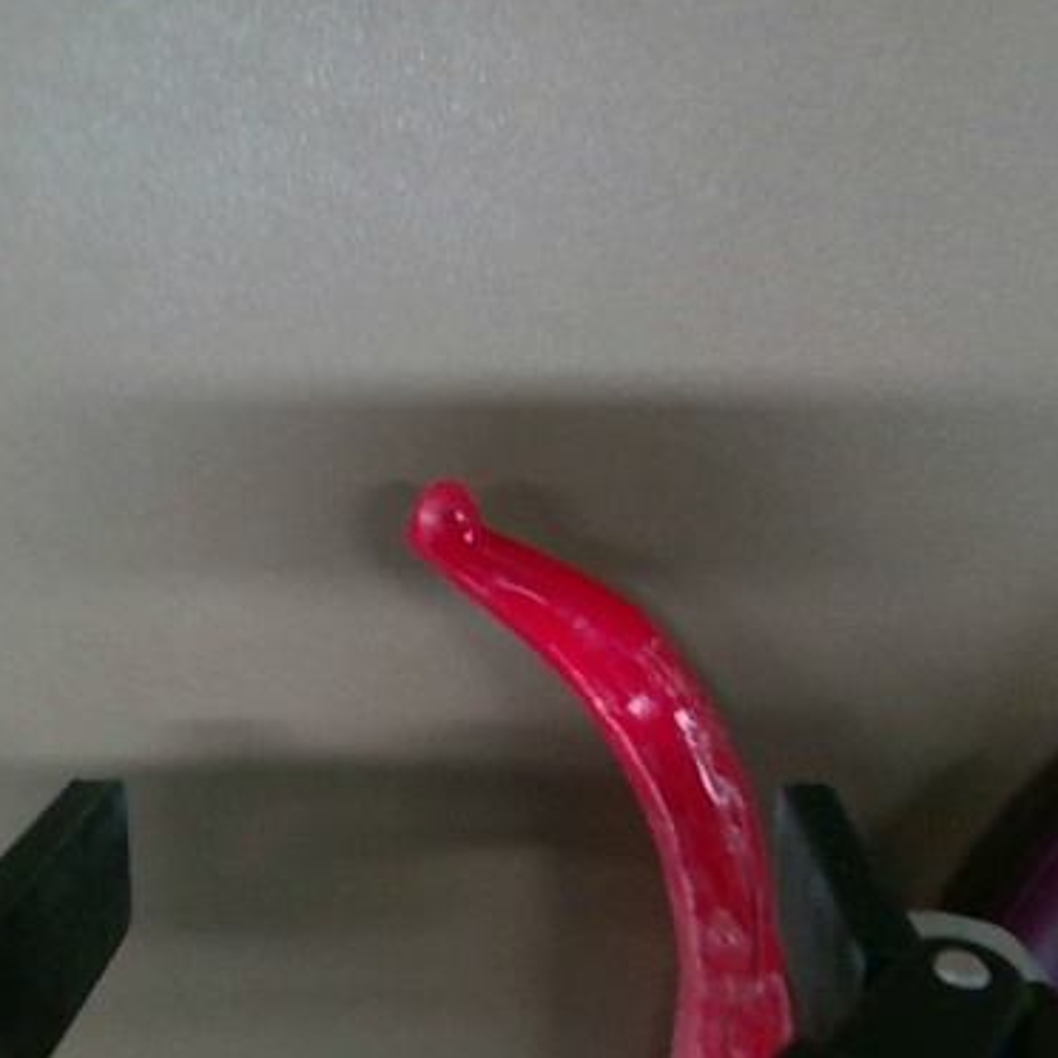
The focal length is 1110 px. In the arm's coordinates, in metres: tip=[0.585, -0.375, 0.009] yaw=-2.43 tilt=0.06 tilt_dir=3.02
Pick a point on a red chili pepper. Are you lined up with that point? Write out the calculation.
Red chili pepper: at (658, 718)
Where the gripper would land: (457, 755)
Offset right in the picture ~ 0.031 m
Offset up in the picture ~ 0.013 m
Picture right, in the arm's axes = (cos(yaw), sin(yaw)) = (cos(-2.43), sin(-2.43)) = (-0.757, -0.653)
Picture up, in the arm's axes = (-sin(yaw), cos(yaw)) = (0.653, -0.757)
Move = offset right * picture right + offset up * picture up = 0.031 * (-0.757, -0.653) + 0.013 * (0.653, -0.757) = (-0.015, -0.030) m
New position = tip + move = (0.585, -0.375) + (-0.015, -0.030) = (0.570, -0.405) m
Distance to move = sqrt((-0.015)**2 + (-0.030)**2) = 0.034 m
Lined up (within 0.02 m)? 0.034 >= 0.02, so no
